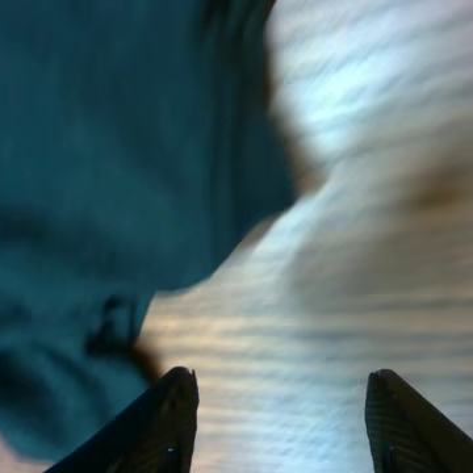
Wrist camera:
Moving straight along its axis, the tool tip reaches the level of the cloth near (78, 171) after three inches.
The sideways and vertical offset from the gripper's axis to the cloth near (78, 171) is three inches left and one inch up.
